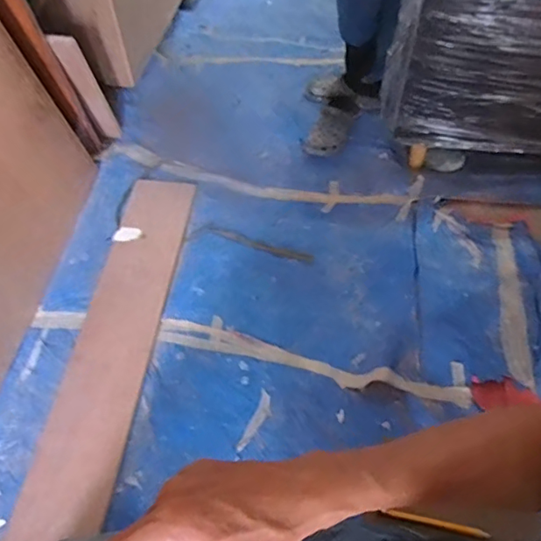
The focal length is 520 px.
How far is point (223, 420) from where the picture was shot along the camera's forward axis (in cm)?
113.3

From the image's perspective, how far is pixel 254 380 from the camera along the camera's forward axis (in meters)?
1.193

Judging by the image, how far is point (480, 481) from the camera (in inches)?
14.09

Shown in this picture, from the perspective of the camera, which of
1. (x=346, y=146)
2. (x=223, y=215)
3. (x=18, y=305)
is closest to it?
(x=18, y=305)

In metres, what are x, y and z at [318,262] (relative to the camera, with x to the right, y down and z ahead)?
(0.123, -0.021, 1.350)

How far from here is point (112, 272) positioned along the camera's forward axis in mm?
1369

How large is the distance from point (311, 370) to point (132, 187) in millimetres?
770

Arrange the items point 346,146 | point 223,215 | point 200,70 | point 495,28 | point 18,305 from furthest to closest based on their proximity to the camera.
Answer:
point 200,70 > point 346,146 > point 223,215 > point 18,305 > point 495,28

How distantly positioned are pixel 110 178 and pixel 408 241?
880 millimetres

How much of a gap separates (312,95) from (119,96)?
25.04 inches

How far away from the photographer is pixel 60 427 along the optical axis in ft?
3.723

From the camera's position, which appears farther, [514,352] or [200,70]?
[200,70]

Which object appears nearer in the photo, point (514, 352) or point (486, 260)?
point (514, 352)

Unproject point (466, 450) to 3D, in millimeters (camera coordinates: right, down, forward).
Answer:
(134, 123, 359)

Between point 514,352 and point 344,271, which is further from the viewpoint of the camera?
point 344,271

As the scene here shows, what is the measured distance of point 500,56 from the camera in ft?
3.849

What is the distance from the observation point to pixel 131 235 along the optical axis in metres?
1.422

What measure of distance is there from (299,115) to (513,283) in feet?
2.920

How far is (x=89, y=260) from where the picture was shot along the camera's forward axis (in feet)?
4.582

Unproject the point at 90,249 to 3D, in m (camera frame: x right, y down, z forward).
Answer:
(-0.485, -0.058, 1.413)

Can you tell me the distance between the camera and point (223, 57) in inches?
78.26

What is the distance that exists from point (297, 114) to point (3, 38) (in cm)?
89.6

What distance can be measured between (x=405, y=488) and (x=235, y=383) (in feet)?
2.855
